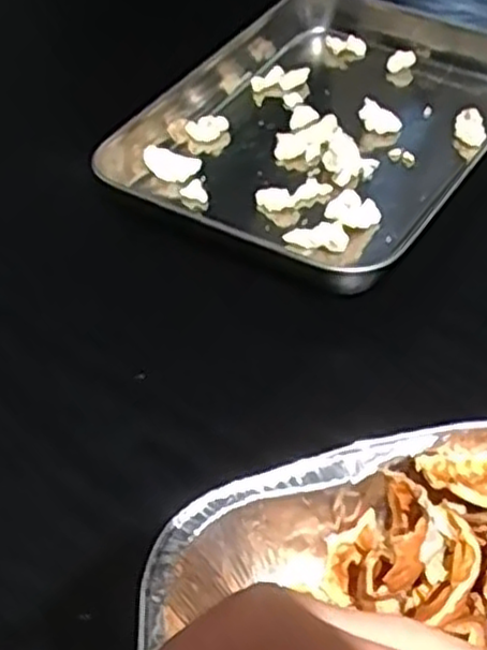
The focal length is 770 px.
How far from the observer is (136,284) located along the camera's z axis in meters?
0.394

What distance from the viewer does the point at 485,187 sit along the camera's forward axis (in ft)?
1.323

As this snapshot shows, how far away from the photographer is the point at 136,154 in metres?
0.438

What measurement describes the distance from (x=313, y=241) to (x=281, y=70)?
157 mm

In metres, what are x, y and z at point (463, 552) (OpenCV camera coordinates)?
(0.067, 0.070, 0.231)

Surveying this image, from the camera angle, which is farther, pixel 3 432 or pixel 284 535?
pixel 3 432

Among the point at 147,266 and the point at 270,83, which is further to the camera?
the point at 270,83

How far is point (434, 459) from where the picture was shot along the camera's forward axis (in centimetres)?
26.1

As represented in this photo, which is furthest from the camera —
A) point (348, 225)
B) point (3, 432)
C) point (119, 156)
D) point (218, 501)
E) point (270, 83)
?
point (270, 83)

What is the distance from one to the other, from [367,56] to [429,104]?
0.067 m

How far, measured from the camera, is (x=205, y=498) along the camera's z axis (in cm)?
26.0

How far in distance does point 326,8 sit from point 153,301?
0.248 m

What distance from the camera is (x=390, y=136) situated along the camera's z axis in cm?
45.3

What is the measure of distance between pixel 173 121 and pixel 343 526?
0.914 ft

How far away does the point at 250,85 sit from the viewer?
0.483 metres

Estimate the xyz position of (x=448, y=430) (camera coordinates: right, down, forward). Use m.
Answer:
(0.072, 0.037, 0.265)

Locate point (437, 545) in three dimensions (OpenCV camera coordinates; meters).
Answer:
(0.061, 0.069, 0.236)

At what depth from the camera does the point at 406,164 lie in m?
0.432

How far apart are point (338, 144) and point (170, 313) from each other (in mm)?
135

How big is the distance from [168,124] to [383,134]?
0.410ft

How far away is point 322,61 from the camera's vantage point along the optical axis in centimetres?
52.3

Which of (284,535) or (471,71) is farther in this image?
(471,71)

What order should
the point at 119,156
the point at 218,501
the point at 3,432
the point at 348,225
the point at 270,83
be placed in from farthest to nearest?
the point at 270,83 → the point at 119,156 → the point at 348,225 → the point at 3,432 → the point at 218,501
